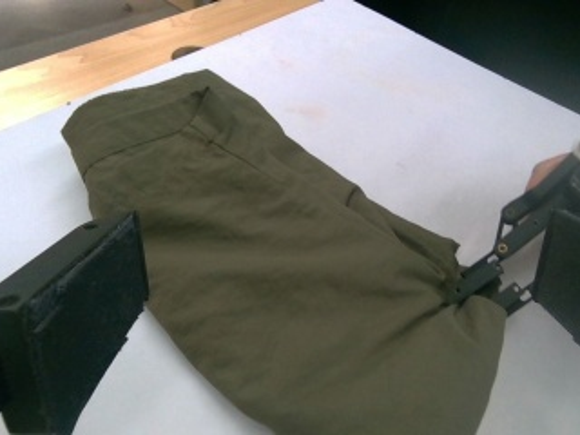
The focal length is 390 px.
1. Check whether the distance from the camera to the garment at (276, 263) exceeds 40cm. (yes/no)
no
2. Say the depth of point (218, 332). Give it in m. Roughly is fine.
0.20m
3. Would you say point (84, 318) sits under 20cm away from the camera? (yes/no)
yes
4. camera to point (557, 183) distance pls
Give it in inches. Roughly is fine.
9in
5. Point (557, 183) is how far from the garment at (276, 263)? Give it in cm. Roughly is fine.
17cm
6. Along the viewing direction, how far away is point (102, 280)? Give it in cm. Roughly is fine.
8cm
